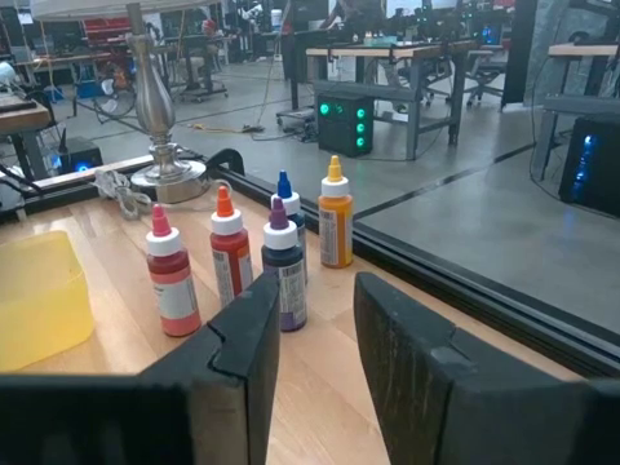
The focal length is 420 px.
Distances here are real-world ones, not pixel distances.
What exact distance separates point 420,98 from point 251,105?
7.624 feet

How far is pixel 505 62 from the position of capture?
15.976ft

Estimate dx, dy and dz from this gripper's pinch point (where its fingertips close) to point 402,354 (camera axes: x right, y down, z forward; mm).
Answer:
(16, 3, -34)

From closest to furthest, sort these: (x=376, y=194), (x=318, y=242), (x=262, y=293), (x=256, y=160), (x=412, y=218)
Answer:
1. (x=262, y=293)
2. (x=318, y=242)
3. (x=412, y=218)
4. (x=376, y=194)
5. (x=256, y=160)

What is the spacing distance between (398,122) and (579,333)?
4566 mm

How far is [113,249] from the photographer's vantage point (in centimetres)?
52.0

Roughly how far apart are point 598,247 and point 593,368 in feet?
8.498

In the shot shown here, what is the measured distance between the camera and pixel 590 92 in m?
3.220

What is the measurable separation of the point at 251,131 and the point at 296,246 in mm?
4589

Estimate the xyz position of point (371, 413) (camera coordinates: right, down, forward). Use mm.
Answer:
(42, 126, 293)

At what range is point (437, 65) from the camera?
428.8 centimetres

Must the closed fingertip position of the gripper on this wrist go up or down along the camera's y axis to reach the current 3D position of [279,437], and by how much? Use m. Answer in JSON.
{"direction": "down", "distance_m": 0.118}

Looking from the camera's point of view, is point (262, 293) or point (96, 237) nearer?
point (262, 293)

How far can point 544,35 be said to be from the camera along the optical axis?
14.366 ft

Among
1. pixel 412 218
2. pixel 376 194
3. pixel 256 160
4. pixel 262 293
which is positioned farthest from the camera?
pixel 256 160

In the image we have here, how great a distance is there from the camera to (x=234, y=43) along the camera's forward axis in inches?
203.61

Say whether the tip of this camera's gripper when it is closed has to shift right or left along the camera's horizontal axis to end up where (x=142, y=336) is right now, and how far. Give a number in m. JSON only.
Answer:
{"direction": "left", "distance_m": 0.153}

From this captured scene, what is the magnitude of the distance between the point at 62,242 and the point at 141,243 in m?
0.133

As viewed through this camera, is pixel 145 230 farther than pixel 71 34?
No

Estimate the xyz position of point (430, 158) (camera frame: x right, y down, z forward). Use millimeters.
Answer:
(1120, -697, 4028)

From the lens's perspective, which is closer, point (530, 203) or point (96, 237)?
point (96, 237)

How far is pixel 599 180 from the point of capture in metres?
2.954

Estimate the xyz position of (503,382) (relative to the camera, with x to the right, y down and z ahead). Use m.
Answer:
(0.027, 0.021, 0.061)

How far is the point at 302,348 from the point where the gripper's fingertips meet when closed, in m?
0.254

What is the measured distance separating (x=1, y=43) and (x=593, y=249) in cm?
469.1

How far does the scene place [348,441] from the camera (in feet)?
0.902

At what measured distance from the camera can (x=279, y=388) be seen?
0.313m
